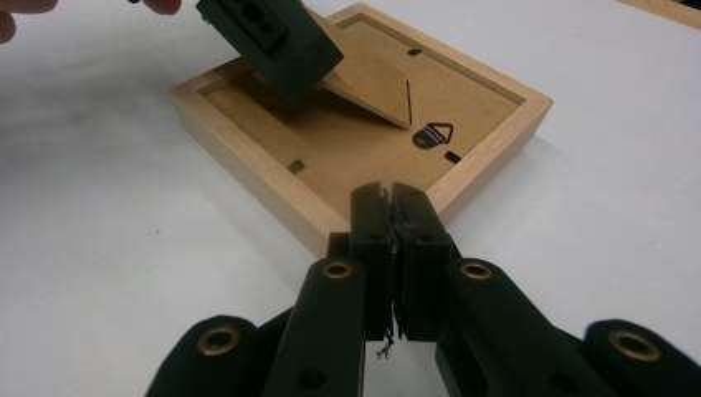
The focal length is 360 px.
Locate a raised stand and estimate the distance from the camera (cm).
(369, 83), 14.5 centimetres
